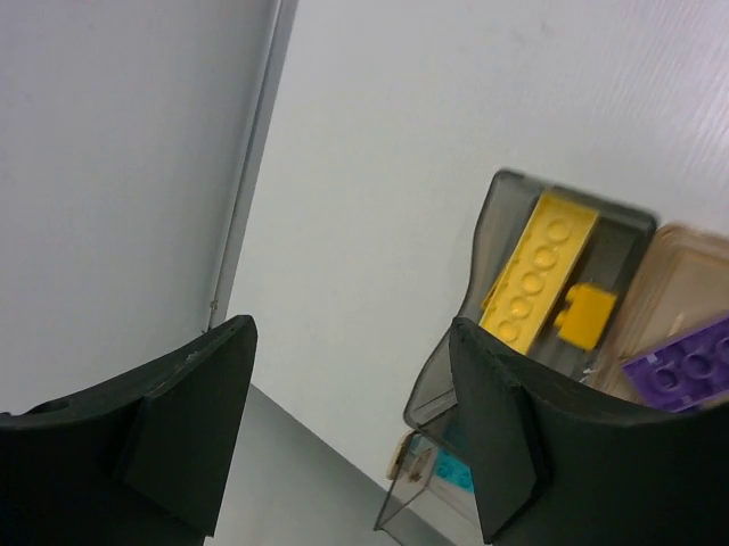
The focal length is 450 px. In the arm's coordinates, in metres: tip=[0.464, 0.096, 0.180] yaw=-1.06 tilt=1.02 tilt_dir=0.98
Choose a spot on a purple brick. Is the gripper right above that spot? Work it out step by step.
Purple brick: pixel (681, 374)
Spot straight below the gripper: (502, 301)
Error right in the image ≈ 0.087 m
Error up in the image ≈ -0.035 m
Image right, in the arm's axes = (cos(yaw), sin(yaw)) = (cos(-1.06), sin(-1.06)) = (0.489, -0.872)
Image up, in the arm's axes = (-sin(yaw), cos(yaw)) = (0.872, 0.489)
Move = error right · image right + error up · image up = 0.087 · (0.489, -0.872) + (-0.035) · (0.872, 0.489) = (0.012, -0.093) m
Target = tip + move = (0.464, 0.096) + (0.012, -0.093) = (0.476, 0.003) m
Length of the move = √(0.012² + (-0.093)²) = 0.094 m
Lined up (within 0.02 m)? 0.094 ≥ 0.02, so no
